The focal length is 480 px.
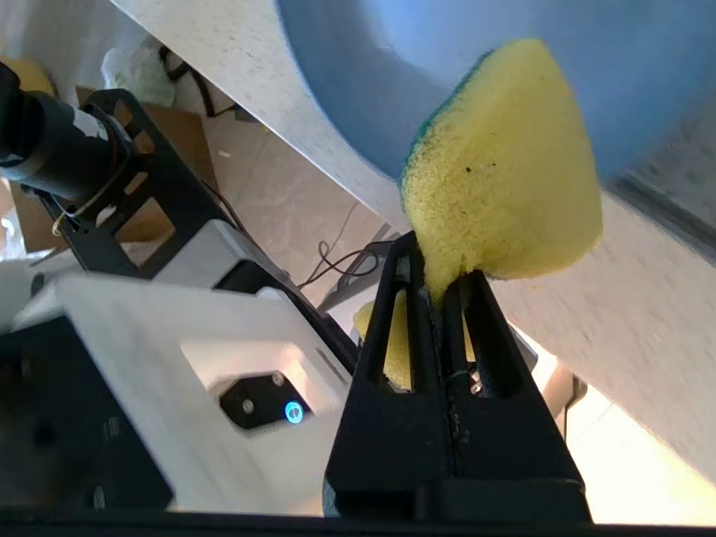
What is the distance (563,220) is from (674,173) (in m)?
0.39

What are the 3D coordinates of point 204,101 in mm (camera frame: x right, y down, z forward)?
(-539, -591, 1724)

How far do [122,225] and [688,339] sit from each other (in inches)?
19.67

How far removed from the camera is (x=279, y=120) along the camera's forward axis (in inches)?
15.57

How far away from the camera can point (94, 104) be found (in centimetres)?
51.4

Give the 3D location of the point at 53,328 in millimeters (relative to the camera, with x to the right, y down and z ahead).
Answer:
(-120, 24, 195)

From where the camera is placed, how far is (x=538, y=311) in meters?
0.30

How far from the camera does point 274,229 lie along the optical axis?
1589 mm

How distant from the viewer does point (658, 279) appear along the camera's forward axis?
10.38 inches

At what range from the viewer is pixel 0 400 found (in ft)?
0.60

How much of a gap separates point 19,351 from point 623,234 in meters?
0.30

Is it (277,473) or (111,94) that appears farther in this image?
(111,94)

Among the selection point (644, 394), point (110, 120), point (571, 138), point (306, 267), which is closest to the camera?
point (571, 138)

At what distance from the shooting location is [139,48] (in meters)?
1.76

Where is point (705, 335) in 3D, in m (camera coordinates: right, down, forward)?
(0.191, 0.037, 0.253)

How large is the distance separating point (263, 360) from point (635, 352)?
0.25 metres

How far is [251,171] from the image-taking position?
1.64m

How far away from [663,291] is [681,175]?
0.23 meters

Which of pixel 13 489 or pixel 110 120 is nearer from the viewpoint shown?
pixel 13 489

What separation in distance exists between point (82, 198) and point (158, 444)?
393 mm

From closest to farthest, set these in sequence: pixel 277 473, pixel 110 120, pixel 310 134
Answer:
1. pixel 277 473
2. pixel 310 134
3. pixel 110 120

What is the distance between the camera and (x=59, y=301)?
8.01 inches

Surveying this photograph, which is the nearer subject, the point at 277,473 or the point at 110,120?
the point at 277,473
